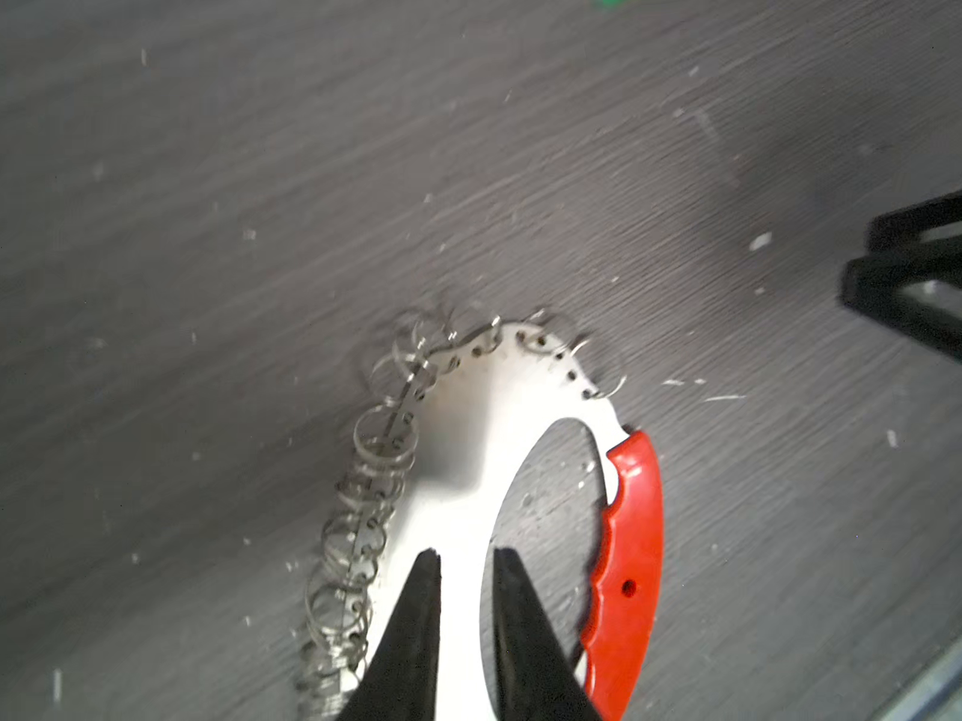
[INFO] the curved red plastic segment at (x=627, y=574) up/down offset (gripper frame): 6.4 cm down.
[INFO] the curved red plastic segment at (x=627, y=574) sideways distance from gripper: 6.8 cm to the right.
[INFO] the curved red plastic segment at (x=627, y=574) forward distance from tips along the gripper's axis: 4.5 cm.
